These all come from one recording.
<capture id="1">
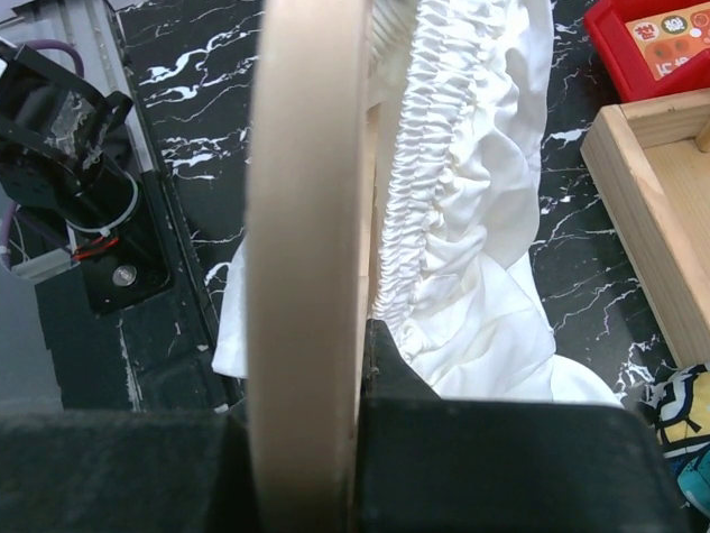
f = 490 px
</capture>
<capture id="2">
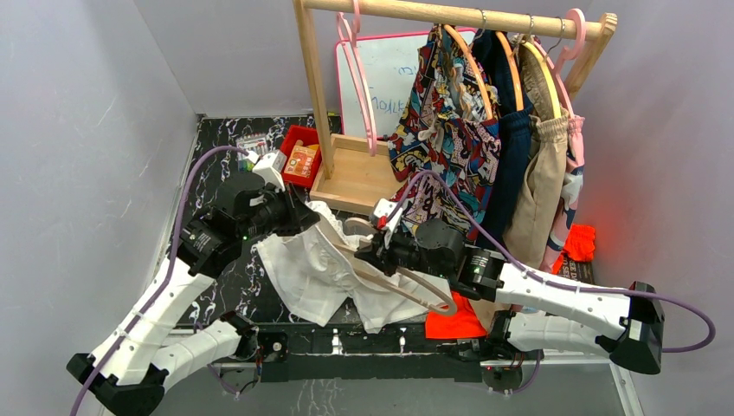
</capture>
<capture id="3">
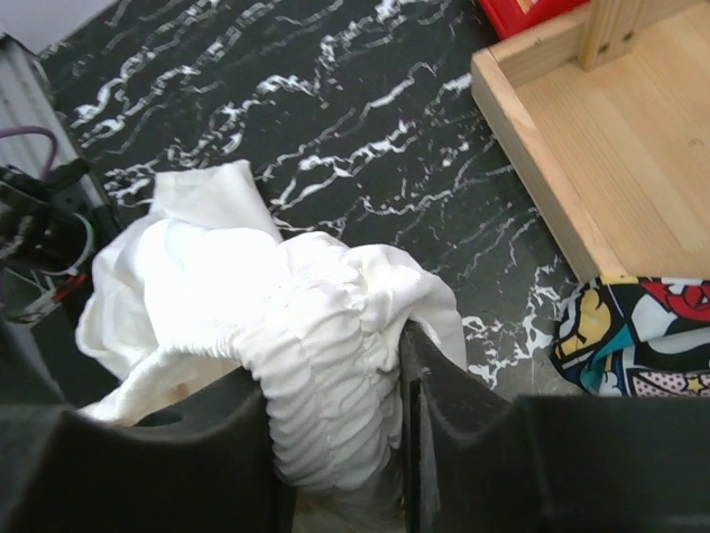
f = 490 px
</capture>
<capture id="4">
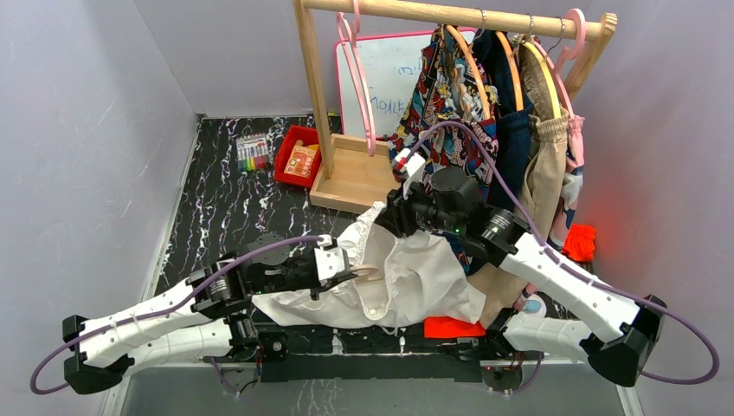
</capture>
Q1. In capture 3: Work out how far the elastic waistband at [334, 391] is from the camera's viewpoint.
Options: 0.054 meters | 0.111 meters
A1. 0.111 meters

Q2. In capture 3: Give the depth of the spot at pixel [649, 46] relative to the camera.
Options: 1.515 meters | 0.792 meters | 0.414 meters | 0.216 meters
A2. 0.414 meters

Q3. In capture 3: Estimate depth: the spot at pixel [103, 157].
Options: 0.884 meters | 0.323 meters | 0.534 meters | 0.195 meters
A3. 0.534 meters

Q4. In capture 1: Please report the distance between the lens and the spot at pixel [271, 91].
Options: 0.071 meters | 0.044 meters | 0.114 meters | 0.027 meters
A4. 0.044 meters

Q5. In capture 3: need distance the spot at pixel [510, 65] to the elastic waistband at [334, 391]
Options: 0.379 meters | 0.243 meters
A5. 0.379 meters

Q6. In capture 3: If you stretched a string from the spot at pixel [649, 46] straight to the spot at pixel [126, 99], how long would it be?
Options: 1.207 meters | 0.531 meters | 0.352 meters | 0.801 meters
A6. 0.531 meters

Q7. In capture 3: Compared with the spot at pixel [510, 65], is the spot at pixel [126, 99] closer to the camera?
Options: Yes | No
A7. No

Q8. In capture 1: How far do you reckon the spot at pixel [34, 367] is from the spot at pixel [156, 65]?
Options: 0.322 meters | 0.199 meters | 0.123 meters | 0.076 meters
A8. 0.322 meters

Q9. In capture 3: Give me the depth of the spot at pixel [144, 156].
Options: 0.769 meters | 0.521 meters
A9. 0.521 meters

